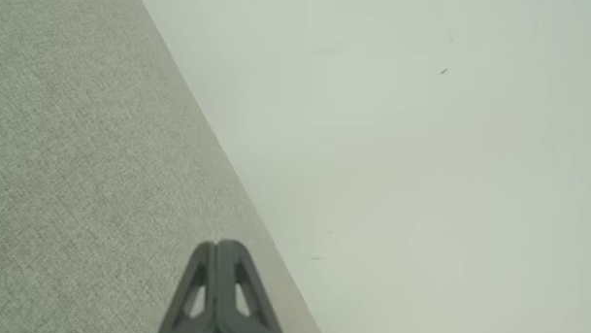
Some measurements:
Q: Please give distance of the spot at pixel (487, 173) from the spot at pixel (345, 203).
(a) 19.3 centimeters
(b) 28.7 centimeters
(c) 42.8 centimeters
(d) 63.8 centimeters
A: a
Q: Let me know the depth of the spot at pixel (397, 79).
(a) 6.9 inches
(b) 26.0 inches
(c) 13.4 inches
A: b
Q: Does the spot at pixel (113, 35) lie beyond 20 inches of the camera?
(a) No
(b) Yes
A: a
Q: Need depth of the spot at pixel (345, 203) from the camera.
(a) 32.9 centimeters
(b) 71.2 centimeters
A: b
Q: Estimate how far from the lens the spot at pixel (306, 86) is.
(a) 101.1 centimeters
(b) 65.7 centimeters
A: b
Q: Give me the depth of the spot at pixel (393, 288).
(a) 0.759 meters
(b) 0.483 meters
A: a
